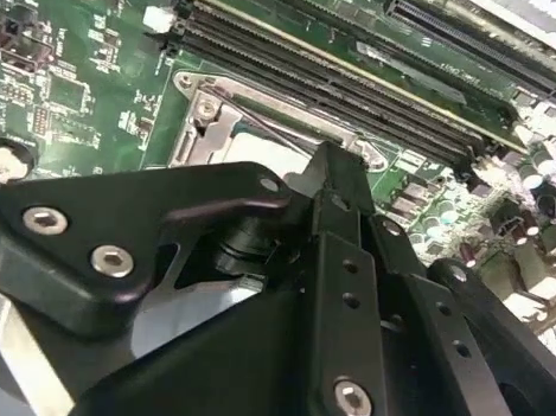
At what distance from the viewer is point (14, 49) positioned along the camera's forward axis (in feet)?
0.612

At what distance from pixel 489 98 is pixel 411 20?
0.052 meters

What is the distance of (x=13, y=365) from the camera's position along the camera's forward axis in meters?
0.076

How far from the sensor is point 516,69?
0.174 meters

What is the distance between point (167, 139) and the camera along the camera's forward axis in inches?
8.74

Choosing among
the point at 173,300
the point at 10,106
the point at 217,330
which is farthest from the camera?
the point at 10,106

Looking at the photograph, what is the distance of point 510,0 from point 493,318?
0.073m

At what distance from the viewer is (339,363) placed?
70mm

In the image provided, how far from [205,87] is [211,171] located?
101 mm

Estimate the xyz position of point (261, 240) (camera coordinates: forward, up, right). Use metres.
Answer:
(0.113, -0.008, -0.004)

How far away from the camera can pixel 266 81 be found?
0.631 ft

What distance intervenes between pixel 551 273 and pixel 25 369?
0.765 feet

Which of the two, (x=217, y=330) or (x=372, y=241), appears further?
(x=372, y=241)

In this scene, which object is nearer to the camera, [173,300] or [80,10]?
[173,300]

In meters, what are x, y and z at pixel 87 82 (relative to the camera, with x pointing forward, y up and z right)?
(0.205, 0.054, -0.082)

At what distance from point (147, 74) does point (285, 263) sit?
0.408 ft

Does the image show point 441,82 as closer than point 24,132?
Yes

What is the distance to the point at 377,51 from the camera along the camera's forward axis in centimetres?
17.2

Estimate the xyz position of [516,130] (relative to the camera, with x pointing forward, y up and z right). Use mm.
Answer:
(181, 31, 95)

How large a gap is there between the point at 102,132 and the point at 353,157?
128 millimetres

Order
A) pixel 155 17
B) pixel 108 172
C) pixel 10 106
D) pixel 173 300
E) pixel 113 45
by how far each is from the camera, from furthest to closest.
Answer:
pixel 108 172 → pixel 10 106 → pixel 113 45 → pixel 155 17 → pixel 173 300

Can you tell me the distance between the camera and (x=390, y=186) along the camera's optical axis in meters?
0.231

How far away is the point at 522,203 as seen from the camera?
0.756 ft
